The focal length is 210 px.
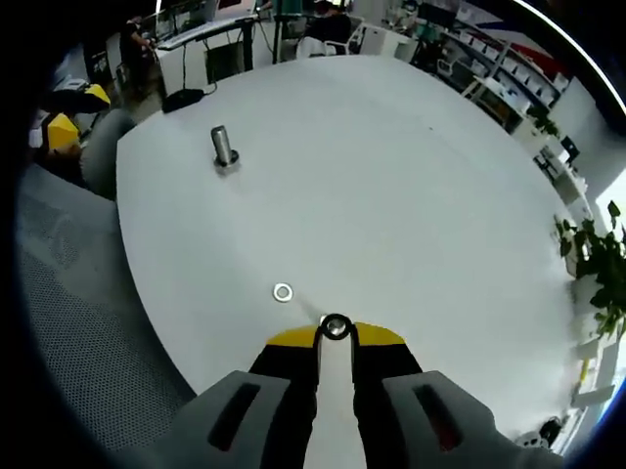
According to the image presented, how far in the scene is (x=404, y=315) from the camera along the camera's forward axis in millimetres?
197

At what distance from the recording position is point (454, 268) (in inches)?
9.07

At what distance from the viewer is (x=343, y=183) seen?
10.41 inches

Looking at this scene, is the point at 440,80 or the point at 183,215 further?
the point at 440,80

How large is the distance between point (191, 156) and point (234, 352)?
28.2 cm

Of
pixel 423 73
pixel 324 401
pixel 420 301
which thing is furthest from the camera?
pixel 423 73

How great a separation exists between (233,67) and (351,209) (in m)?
2.535

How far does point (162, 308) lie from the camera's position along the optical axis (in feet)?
0.529

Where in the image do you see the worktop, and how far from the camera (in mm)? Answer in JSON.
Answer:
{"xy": [391, 176], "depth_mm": 284}

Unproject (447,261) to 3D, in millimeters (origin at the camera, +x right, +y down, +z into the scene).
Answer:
(156, 36, 234)

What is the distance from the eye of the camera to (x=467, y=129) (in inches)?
17.30

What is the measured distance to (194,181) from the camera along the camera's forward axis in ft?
0.779

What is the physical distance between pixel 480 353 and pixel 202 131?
551mm

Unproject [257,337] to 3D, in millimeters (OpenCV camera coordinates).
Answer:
(-65, 98, 170)

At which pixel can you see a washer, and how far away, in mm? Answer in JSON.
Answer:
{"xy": [335, 326], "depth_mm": 117}

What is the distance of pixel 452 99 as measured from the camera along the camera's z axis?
1.827 ft

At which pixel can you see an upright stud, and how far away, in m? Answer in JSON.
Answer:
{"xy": [223, 147], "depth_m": 0.215}

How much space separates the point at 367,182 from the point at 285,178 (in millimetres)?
109

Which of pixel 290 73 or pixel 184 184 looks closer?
pixel 184 184

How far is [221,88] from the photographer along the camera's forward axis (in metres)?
0.371
